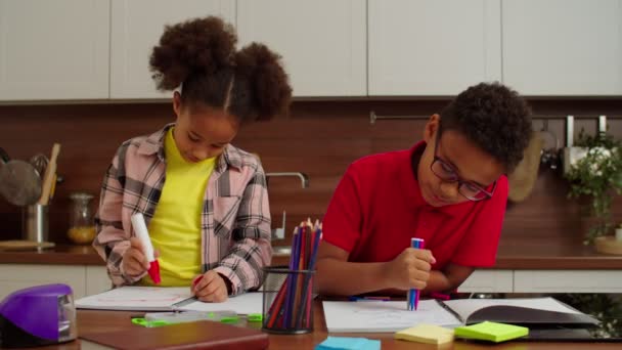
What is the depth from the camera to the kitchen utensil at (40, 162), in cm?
281.6
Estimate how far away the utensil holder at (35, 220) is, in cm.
272.1
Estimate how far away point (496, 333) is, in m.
0.90
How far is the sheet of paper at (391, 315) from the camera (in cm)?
104.1
